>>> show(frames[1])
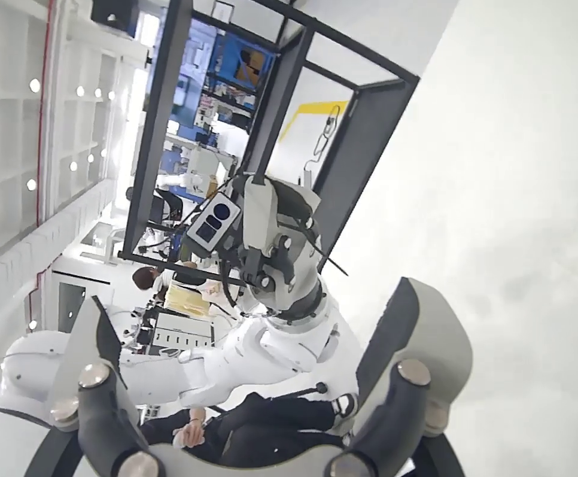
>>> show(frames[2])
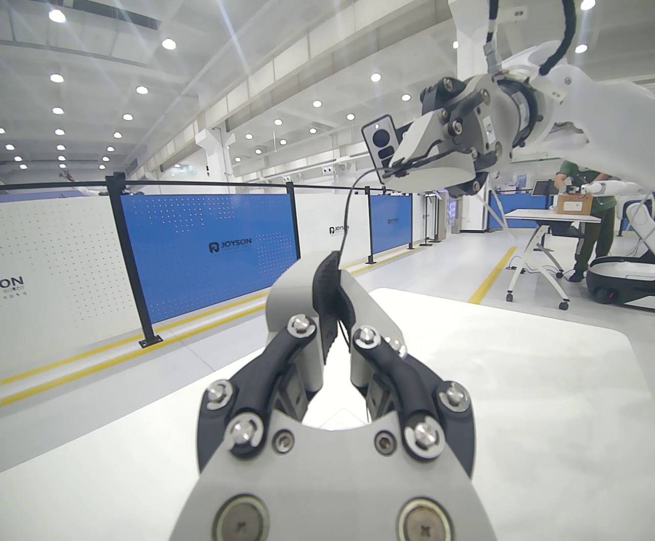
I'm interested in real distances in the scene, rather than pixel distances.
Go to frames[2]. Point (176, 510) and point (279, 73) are 5.2 m apart.
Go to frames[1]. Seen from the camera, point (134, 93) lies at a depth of 4.9 m.
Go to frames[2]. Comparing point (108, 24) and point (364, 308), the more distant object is point (108, 24).
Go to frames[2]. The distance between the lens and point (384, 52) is 3.8 m.
